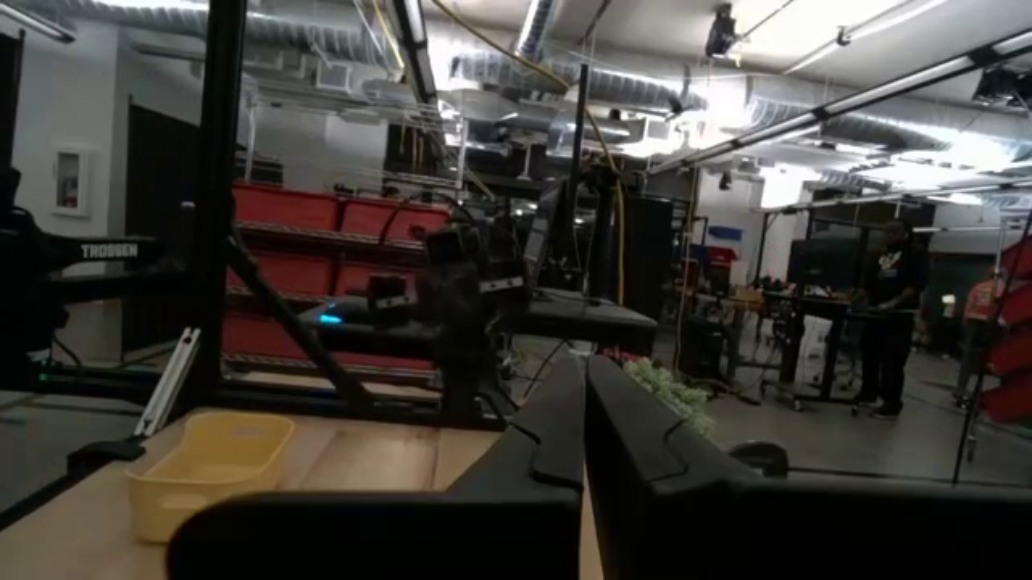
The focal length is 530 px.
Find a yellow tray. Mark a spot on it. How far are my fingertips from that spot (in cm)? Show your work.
Where the fingertips would meet: pixel (572, 382), depth ≈ 10.9 cm
Yellow tray: pixel (223, 464), depth ≈ 54.4 cm
Forward = object depth - fingertip depth = 54.4 - 10.9 = 43.5 cm
Right of the fingertips ≈ -32.1 cm
Down from the fingertips ≈ 16.1 cm
Distance = √(forward² + right² + down²) = √(43.5² + (-32.1)² + 16.1²) = 56.4 cm
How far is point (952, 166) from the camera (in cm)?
507.4
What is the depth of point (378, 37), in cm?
408.9
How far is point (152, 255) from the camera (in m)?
0.80
